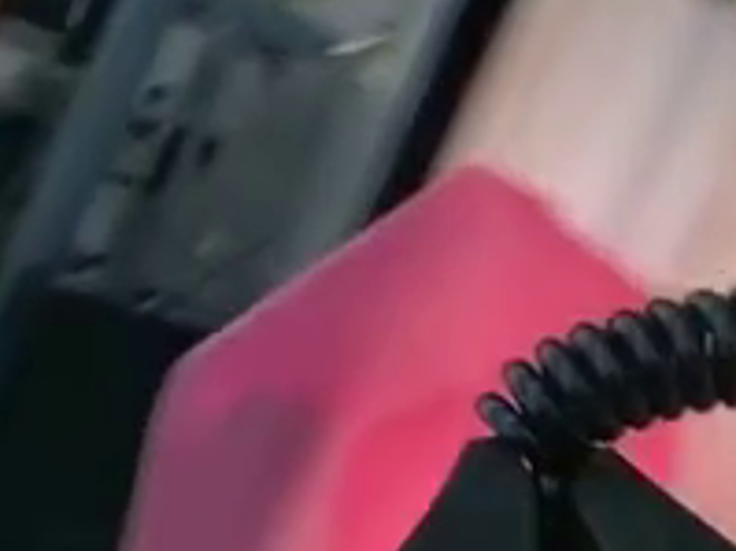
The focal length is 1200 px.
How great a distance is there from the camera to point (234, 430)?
1.396 ft

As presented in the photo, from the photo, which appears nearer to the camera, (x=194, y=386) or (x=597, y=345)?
(x=597, y=345)

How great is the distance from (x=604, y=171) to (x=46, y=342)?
2.05 meters

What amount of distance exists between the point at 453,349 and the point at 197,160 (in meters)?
2.77

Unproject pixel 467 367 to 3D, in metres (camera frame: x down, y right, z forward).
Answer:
(0.030, 0.032, 0.384)

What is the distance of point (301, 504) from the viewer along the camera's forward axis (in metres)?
0.43

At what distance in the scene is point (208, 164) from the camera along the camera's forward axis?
313.2cm

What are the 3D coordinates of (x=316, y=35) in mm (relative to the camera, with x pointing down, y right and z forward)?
(-567, -118, 2857)

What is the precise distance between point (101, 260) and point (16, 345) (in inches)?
28.54

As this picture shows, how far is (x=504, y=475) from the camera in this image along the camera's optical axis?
0.10 metres

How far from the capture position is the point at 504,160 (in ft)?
1.39

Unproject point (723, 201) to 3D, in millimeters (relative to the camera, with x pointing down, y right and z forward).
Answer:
(-20, 96, 319)

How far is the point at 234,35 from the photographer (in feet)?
9.59

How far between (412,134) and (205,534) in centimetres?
16.8

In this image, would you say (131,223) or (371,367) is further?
(131,223)

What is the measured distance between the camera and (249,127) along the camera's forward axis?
3.17 meters

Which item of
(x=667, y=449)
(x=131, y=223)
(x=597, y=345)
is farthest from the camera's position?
(x=131, y=223)

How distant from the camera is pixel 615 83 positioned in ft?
1.25

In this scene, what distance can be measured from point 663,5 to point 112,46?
2.46 meters

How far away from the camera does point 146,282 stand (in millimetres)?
3001

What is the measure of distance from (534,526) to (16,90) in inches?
122.46

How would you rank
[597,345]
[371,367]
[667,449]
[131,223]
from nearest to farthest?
1. [597,345]
2. [667,449]
3. [371,367]
4. [131,223]
